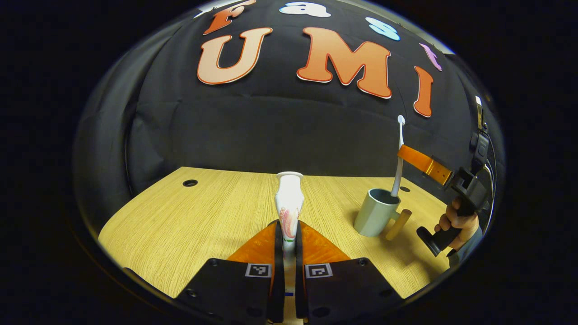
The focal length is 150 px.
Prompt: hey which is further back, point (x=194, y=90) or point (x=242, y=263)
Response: point (x=194, y=90)

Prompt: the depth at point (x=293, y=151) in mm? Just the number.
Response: 554

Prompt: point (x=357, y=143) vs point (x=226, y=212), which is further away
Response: point (x=357, y=143)

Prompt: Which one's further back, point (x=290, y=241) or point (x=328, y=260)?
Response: point (x=290, y=241)

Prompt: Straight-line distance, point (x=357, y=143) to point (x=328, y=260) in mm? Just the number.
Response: 565

